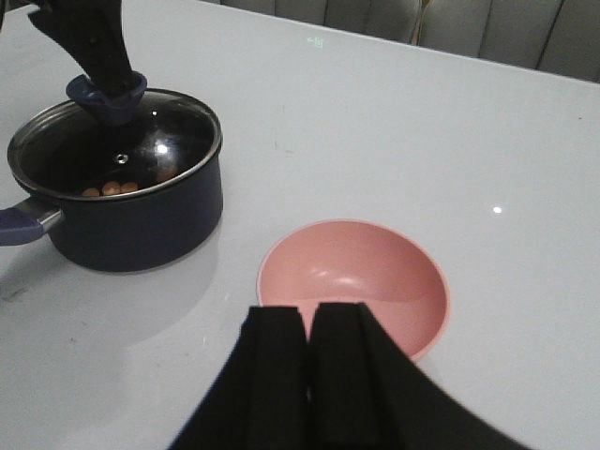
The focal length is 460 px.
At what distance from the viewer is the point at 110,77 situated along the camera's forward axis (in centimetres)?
34.2

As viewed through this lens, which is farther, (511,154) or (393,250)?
(511,154)

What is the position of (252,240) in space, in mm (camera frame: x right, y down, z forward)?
(-42, 25, 438)

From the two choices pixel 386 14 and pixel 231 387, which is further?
pixel 386 14

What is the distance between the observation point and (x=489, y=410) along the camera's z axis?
0.322 metres

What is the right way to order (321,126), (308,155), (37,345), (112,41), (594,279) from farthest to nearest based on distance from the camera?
(321,126), (308,155), (594,279), (37,345), (112,41)

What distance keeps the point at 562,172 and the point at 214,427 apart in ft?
1.880

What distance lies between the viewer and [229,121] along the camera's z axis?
0.604 meters

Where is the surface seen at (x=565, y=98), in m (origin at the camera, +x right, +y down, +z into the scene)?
(0.393, -0.168, 0.681)

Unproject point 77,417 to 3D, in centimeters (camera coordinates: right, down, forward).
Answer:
(-14.6, 13.5, 30.9)

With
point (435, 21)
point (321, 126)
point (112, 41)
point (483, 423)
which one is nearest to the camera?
point (483, 423)

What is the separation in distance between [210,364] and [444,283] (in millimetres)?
180

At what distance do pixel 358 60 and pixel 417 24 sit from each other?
0.303 m

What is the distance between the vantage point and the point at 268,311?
0.348 ft

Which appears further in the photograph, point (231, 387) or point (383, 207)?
point (383, 207)

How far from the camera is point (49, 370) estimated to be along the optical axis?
0.334 meters

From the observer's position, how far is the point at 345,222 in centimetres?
37.6

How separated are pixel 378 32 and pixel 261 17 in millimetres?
298

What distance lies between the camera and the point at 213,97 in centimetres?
65.1

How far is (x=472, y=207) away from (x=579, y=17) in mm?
690

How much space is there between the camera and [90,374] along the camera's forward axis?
1.092ft

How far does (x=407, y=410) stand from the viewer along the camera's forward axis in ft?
0.243

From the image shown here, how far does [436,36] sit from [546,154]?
1.677 ft
